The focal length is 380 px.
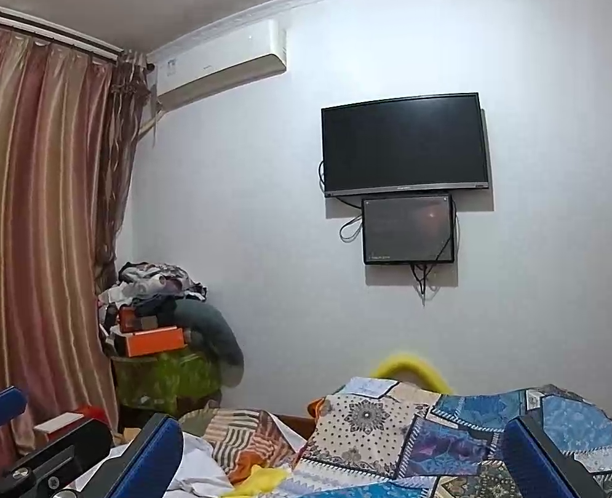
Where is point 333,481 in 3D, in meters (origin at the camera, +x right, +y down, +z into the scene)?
(0.051, 0.485, 0.693)

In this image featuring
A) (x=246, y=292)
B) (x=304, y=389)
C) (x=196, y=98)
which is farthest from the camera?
(x=196, y=98)

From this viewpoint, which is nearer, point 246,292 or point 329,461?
point 329,461

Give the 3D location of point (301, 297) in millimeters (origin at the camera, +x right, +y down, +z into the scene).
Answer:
(-22, 238, 1862)

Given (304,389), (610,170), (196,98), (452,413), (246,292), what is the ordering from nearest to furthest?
(452,413), (610,170), (304,389), (246,292), (196,98)

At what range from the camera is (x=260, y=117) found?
1.99 meters

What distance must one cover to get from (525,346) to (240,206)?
1.57 meters

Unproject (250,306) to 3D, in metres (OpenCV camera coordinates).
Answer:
(-0.296, 0.299, 1.975)

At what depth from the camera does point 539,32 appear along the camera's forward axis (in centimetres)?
140.3

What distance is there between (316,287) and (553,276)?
1.11 meters

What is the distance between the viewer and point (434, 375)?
157.1 centimetres

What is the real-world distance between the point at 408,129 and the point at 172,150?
1.43 meters

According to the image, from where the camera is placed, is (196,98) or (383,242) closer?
(383,242)

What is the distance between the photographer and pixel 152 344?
162.0 cm

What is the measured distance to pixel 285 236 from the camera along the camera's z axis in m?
1.90

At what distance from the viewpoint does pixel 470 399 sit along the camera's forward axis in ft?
3.08

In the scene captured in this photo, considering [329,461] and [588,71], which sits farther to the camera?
[588,71]

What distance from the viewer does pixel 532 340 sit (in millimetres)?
1415

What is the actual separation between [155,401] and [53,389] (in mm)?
574

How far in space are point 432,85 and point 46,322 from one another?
86.79 inches

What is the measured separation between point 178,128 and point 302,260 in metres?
1.20

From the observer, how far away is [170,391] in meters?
1.61

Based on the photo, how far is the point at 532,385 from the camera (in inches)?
55.08
